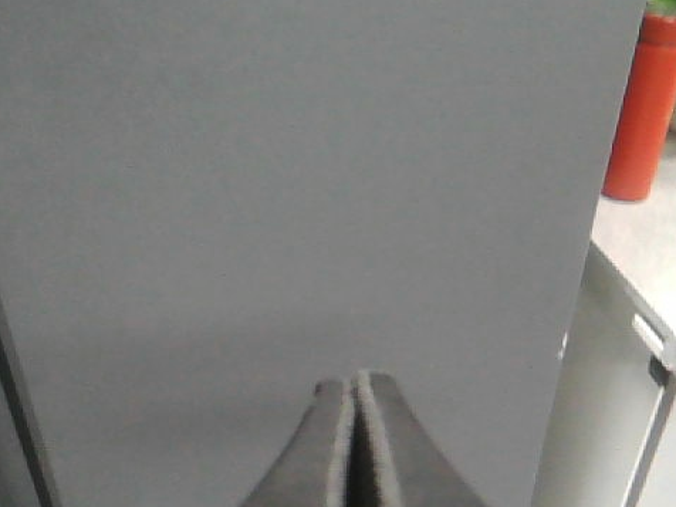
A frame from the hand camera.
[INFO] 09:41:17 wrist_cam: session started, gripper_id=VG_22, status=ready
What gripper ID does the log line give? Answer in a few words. VG_22
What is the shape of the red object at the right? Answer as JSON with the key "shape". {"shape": "cylinder"}
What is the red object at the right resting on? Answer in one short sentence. It is resting on a pale tabletop.
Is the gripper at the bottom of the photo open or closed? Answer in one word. Closed
Compare pixel (516,470) with pixel (279,384): which one is closer to the camera? Pixel (279,384).
